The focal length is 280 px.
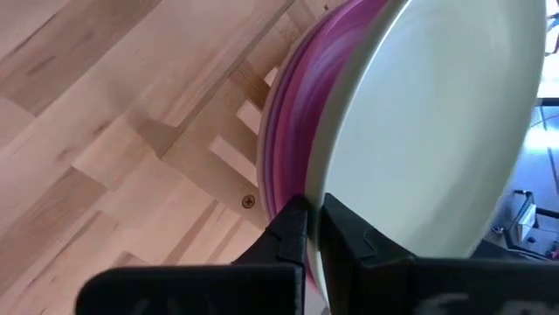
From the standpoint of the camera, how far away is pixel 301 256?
62 mm

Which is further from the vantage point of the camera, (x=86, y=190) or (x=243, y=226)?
(x=243, y=226)

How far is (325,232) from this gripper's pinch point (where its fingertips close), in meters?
0.03

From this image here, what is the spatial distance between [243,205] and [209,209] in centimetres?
18.4

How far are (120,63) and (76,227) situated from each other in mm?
163

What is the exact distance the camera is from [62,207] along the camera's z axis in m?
0.26

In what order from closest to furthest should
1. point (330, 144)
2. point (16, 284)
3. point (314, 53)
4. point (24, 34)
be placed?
1. point (330, 144)
2. point (314, 53)
3. point (24, 34)
4. point (16, 284)

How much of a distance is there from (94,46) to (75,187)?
0.13 m

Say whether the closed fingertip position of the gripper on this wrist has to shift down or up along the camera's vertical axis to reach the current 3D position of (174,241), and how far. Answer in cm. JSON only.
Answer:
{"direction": "down", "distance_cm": 7.7}

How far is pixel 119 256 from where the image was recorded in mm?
296

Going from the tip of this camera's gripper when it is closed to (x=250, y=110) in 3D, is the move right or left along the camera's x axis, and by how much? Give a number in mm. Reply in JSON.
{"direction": "left", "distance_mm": 30}

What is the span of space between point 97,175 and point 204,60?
160 mm

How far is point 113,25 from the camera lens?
0.26 meters

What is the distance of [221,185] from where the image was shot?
162 mm

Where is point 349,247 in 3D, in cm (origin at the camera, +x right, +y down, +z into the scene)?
(1.5, 2.1, 6.6)

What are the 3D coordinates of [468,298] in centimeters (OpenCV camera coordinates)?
(2.4, 1.8, 3.6)

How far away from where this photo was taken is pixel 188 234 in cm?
33.2

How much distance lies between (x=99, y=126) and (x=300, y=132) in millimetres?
231

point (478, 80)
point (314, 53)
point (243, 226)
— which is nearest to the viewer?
point (314, 53)

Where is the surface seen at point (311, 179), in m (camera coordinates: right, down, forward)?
(0.009, 0.007, 0.097)

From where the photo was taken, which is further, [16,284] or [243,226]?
[243,226]

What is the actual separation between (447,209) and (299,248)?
0.17 metres

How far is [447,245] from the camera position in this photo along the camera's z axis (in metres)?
0.19

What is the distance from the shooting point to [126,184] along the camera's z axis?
0.29m

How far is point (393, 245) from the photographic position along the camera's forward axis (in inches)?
2.62

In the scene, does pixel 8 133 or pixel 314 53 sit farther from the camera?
pixel 8 133

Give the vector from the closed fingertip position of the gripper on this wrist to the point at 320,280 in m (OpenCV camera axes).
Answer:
(0.002, 0.026, -0.007)
